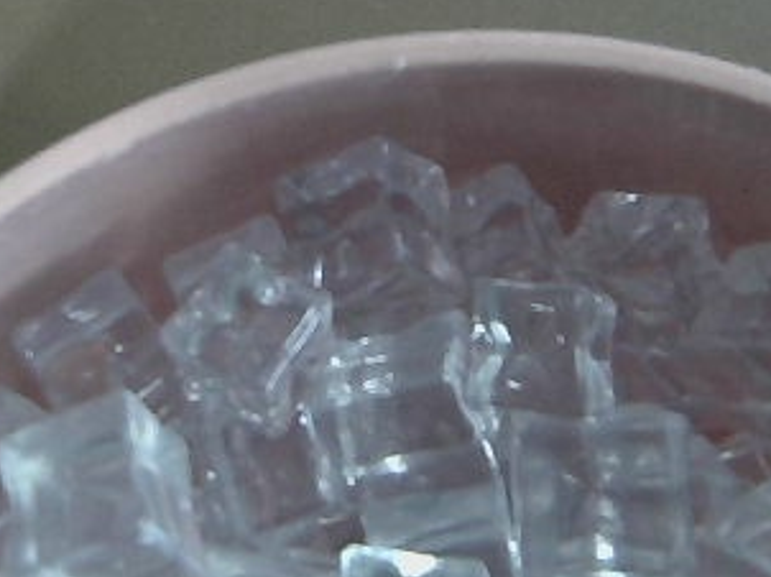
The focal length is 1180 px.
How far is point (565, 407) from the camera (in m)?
0.17
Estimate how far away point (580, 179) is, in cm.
18.1
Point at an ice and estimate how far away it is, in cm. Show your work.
Pixel: (95, 478)
Edge pixels: (7, 549), (189, 476)
Apparent span = sqrt((189 - 7)^2 + (549 - 476)^2) = 196 px
True span: about 2.7 cm
Depth = focal length * true span / apparent span = 1180 * 2.7 / 196 = 16.3 cm
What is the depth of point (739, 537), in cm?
17.6
